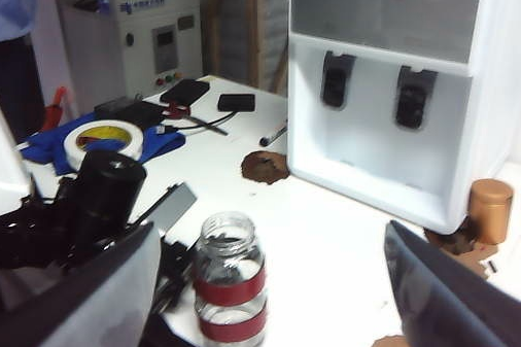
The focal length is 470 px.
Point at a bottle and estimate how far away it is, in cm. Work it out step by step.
Position in the image: (229, 261)
Endpoints: (194, 284), (264, 284)
Apparent size = 264 - 194 = 70 px
Actual size ~ 5.9 cm
Depth = focal length * actual size / apparent size = 470 * 5.9 / 70 = 39.6 cm
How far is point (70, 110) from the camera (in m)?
2.37
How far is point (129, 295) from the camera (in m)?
0.09
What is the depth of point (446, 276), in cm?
8.1
